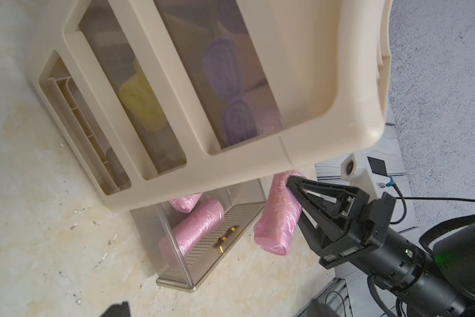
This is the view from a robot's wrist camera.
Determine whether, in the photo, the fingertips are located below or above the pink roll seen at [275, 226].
below
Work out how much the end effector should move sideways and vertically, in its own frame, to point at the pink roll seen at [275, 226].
right by 7.1 cm, down by 8.7 cm
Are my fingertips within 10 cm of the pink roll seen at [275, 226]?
no
